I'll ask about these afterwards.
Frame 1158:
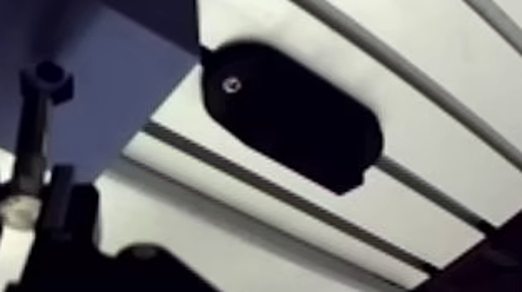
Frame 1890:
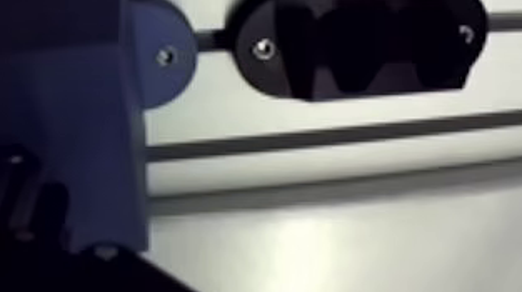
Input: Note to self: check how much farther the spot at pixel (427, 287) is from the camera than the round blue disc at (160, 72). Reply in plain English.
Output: The spot at pixel (427, 287) is more remote from the camera than the round blue disc at (160, 72) by 9.7 cm.
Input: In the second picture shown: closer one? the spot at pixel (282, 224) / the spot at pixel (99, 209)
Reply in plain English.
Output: Of the spot at pixel (282, 224) and the spot at pixel (99, 209), the one in front from the camera's view is the spot at pixel (99, 209).
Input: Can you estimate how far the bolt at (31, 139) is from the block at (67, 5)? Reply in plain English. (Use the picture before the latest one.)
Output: The block at (67, 5) and the bolt at (31, 139) are 4.3 cm apart.
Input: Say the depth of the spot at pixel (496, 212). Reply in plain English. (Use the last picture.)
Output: Along the camera's viewing axis, the spot at pixel (496, 212) is 30.4 cm out.
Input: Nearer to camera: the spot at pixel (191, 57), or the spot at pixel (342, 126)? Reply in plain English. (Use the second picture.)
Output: Between the spot at pixel (191, 57) and the spot at pixel (342, 126), the one more in the foreground is the spot at pixel (191, 57).
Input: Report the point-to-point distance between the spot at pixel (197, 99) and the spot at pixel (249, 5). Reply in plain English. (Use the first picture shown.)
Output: A straight line from the spot at pixel (197, 99) to the spot at pixel (249, 5) would be 5.5 cm long.
